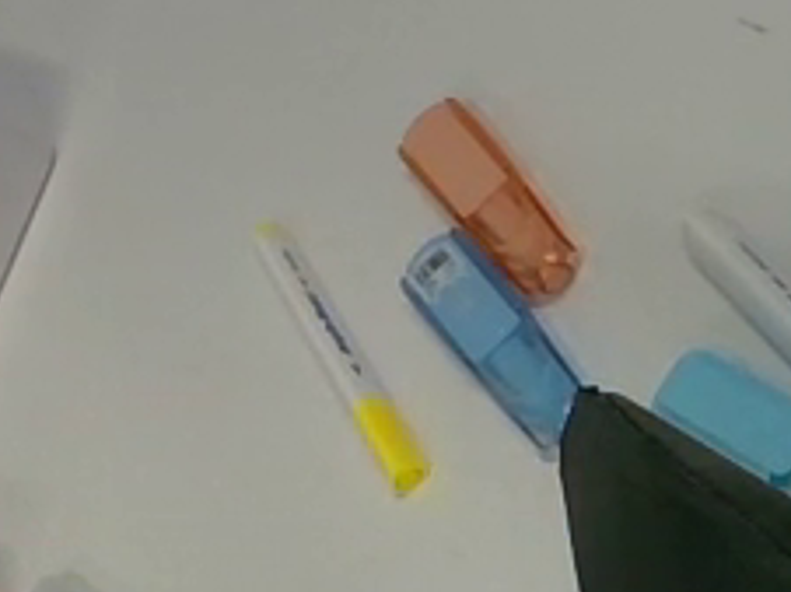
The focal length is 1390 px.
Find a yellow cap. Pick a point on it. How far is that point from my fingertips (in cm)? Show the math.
Where the fingertips would meet: at (185, 428), depth ~ 14.9 cm
Yellow cap: at (386, 432), depth ~ 41.5 cm
Ahead = object depth - fingertip depth = 41.5 - 14.9 = 26.6 cm
Right of the fingertips ~ 5.1 cm
Down from the fingertips ~ 3.6 cm
Straight-line distance = sqrt(ahead**2 + right**2 + down**2) = sqrt(26.6**2 + 5.1**2 + 3.6**2) = 27.3 cm
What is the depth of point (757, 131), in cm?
38.3
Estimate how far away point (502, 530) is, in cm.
38.3
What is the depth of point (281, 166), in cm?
51.1
